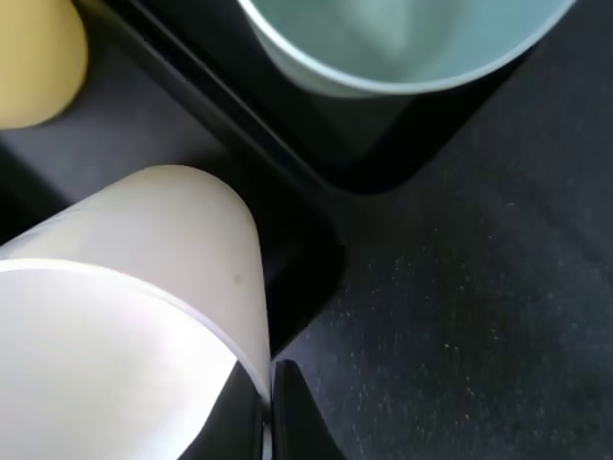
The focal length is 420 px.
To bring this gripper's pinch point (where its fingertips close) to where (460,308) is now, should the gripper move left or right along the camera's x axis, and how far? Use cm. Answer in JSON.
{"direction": "right", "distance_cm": 7.3}

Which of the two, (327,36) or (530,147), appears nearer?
(327,36)

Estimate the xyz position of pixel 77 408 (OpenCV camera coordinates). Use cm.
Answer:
(-5.9, 4.6, 10.1)

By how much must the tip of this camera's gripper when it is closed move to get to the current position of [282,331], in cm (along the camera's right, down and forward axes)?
(-0.1, 0.6, 7.5)

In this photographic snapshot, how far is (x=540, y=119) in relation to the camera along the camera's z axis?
0.556ft

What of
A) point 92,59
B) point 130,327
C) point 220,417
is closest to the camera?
point 220,417

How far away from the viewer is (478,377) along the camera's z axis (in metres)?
0.189

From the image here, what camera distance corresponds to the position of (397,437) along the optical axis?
0.625 feet

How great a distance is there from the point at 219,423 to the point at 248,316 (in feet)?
0.075

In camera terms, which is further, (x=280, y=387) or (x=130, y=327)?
(x=130, y=327)

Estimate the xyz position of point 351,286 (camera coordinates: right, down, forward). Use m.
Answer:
(0.018, 0.023, 0.172)

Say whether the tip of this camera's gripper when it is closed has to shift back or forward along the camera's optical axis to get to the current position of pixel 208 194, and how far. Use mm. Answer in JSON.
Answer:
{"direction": "forward", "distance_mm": 31}

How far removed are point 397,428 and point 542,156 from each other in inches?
5.08

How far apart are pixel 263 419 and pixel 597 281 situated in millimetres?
171

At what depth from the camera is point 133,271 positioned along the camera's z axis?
6.6 cm

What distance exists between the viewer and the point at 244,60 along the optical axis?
5.96 inches

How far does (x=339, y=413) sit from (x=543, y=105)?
0.150 meters

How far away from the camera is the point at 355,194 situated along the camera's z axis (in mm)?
165

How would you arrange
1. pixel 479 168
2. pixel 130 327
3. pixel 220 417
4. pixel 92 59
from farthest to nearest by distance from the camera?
pixel 479 168 → pixel 92 59 → pixel 130 327 → pixel 220 417

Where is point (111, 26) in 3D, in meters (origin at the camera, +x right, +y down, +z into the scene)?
(-0.070, -0.073, 0.143)

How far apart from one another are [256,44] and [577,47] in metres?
0.119

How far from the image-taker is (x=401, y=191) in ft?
0.548

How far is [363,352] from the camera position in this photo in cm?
18.0

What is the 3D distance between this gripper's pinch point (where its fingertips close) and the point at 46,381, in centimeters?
5.7

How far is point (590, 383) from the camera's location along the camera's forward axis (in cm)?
19.6

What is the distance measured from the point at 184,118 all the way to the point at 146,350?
85 millimetres

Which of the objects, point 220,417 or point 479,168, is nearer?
point 220,417
